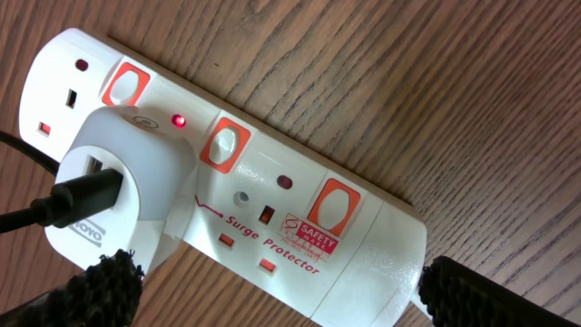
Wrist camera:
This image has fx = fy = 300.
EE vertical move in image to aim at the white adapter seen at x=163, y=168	Up
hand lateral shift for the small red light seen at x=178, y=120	5 cm to the left
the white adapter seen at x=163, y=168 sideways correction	4 cm to the left
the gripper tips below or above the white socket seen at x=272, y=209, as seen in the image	Below
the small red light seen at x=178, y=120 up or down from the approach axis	Up
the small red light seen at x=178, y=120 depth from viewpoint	13 cm
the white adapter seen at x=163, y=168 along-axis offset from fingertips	2 cm
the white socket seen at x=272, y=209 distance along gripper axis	4 cm
